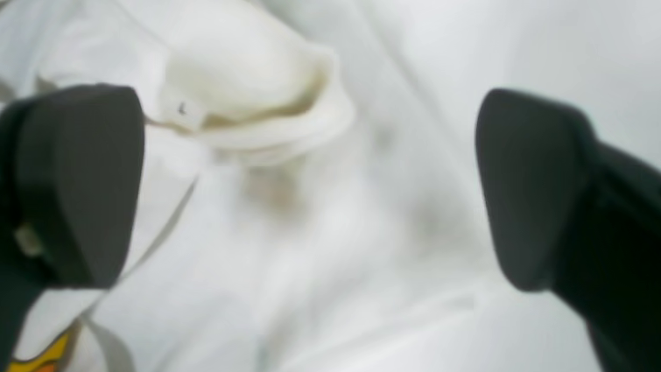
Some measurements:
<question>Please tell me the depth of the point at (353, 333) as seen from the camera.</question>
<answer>Somewhere near 198 mm.</answer>
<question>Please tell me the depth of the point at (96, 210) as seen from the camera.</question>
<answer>Somewhere near 78 mm.</answer>
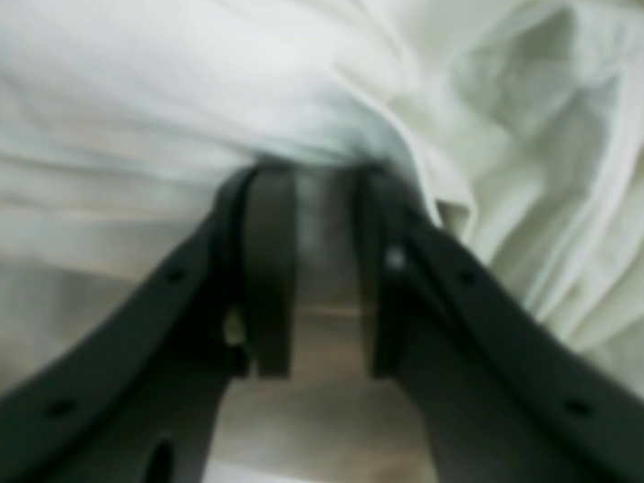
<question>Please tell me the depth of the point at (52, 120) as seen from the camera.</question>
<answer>Somewhere near 119 mm.</answer>
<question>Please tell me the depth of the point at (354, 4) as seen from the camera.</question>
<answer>Somewhere near 116 mm.</answer>
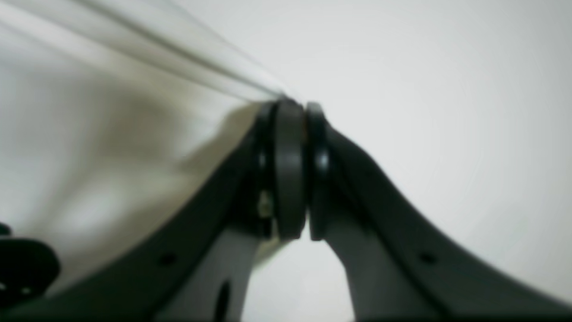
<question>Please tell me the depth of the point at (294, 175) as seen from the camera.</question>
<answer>Somewhere near 91 mm.</answer>
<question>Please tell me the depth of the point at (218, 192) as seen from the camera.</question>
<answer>Somewhere near 79 mm.</answer>
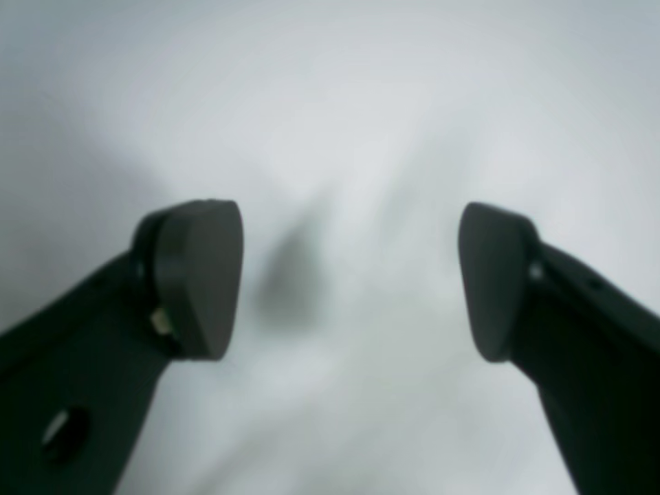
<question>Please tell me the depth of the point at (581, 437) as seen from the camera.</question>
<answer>Somewhere near 64 mm.</answer>
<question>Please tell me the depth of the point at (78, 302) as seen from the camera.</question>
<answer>Somewhere near 68 mm.</answer>
